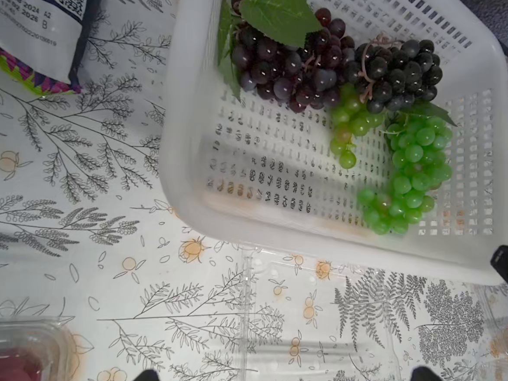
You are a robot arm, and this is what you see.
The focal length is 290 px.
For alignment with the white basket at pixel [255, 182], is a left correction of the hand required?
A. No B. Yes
B
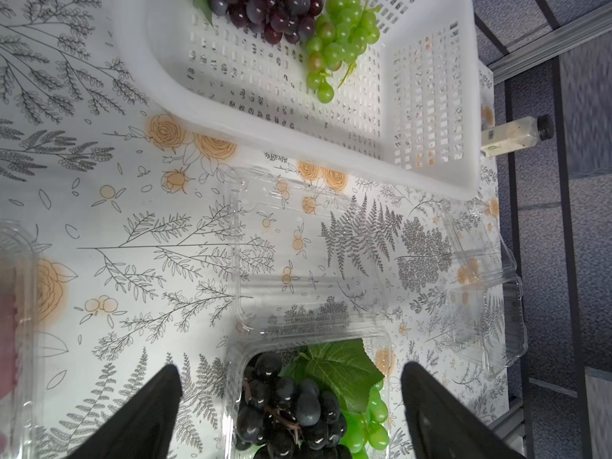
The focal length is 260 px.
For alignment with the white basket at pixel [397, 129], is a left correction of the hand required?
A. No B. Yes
A
